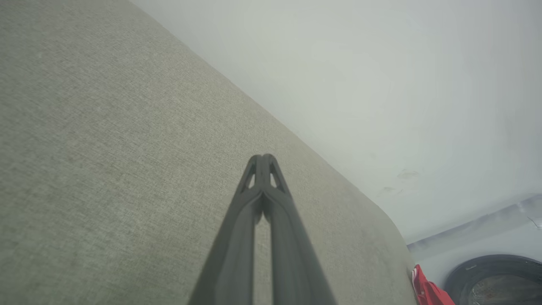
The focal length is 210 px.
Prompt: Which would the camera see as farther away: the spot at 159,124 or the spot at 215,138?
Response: spot at 215,138

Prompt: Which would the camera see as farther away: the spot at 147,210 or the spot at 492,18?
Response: spot at 492,18

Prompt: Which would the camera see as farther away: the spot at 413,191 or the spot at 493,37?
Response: spot at 413,191

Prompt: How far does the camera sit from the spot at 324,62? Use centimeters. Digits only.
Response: 57.2

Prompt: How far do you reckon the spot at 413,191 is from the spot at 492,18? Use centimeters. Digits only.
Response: 61.7

